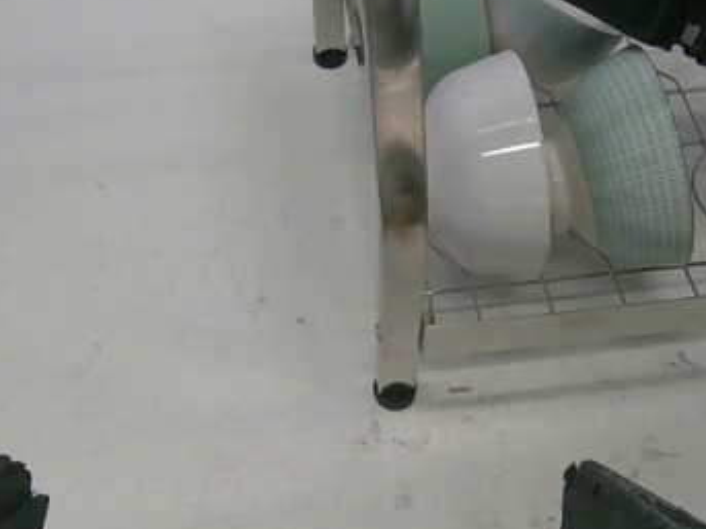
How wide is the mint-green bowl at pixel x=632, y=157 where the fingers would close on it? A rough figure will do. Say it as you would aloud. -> Four centimetres.
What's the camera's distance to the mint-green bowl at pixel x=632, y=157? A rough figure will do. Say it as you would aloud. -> Forty centimetres.
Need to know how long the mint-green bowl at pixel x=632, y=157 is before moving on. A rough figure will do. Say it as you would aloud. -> Ten centimetres.
